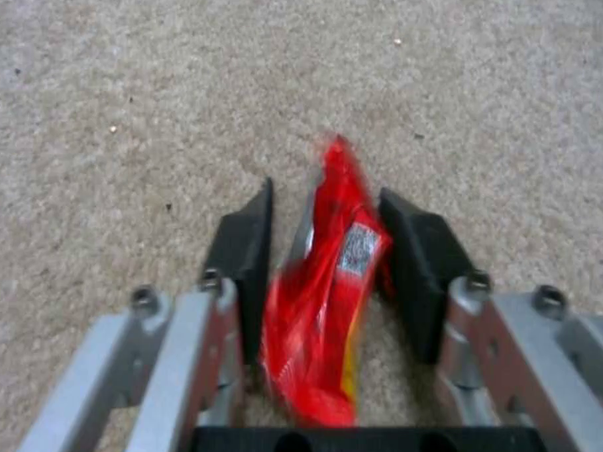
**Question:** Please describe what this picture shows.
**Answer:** A mechanical gripper with dark fingertips is positioned around a crumpled red wrapper above a beige, speckled carpet.

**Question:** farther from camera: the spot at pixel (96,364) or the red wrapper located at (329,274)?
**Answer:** the red wrapper located at (329,274)

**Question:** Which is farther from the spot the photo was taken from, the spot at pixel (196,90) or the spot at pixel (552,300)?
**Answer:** the spot at pixel (196,90)

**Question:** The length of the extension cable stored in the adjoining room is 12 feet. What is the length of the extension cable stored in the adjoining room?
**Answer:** The extension cable is 12 feet long.

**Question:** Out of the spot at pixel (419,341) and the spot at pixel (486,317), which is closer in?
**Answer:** the spot at pixel (486,317)

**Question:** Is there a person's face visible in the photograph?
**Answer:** No, there is not.

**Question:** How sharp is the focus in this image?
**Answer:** Somewhat blurry.

